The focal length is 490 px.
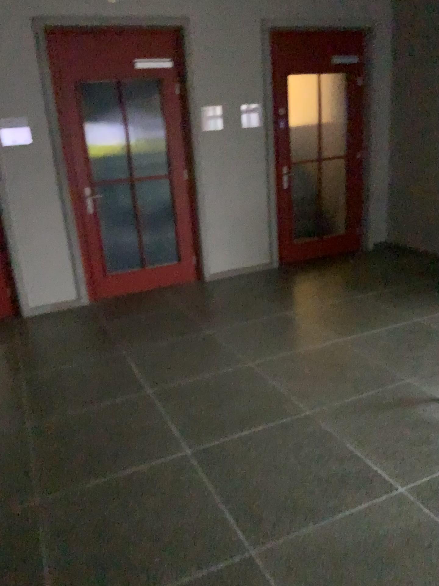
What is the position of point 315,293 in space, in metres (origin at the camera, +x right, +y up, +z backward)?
(0.89, -0.06, -4.52)

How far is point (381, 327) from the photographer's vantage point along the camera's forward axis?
3633 millimetres

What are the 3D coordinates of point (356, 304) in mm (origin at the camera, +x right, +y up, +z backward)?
(1167, -151, -4141)

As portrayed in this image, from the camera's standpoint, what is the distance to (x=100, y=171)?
4.69 metres

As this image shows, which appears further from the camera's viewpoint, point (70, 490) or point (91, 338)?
point (91, 338)

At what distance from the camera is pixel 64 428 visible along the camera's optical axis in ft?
8.63

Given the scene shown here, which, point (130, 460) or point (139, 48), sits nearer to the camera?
point (130, 460)

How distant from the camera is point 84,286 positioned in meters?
4.69

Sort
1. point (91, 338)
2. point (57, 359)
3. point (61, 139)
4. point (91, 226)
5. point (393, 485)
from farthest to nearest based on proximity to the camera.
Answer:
point (91, 226) → point (61, 139) → point (91, 338) → point (57, 359) → point (393, 485)

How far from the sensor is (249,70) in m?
4.88

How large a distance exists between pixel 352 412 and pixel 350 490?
61 centimetres

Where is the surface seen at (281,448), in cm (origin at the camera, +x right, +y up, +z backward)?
(30, -77, -233)

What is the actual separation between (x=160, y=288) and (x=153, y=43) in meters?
2.27

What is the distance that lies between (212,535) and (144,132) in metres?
3.80

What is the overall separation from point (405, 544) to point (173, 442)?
113 cm

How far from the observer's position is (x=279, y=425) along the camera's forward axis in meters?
2.52

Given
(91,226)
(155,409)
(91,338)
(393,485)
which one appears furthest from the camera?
(91,226)

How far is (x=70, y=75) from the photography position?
4.25 m

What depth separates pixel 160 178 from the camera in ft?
15.9

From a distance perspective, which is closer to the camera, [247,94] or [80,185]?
[80,185]

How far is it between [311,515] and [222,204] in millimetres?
3558

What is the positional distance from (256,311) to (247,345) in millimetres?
692

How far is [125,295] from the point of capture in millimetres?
4809
